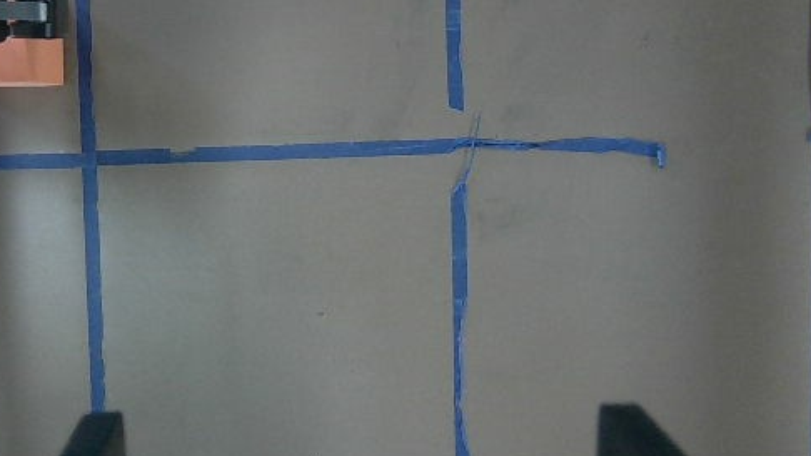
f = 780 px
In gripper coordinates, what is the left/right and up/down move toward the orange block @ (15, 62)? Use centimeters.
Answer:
Move 18 cm to the left and 8 cm up.
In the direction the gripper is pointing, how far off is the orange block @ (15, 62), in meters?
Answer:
0.30 m in the pointing direction.
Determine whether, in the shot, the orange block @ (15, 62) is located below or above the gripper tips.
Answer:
The orange block @ (15, 62) appears above the gripper tips in the shot.
